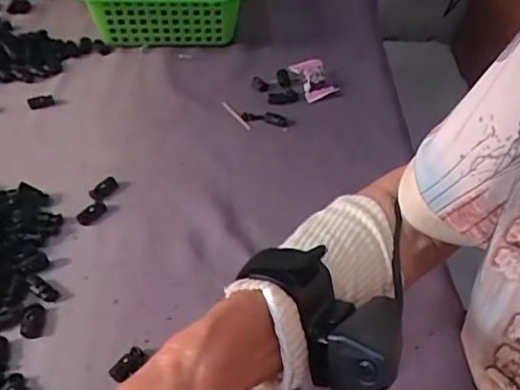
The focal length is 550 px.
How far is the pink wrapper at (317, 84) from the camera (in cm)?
67.8
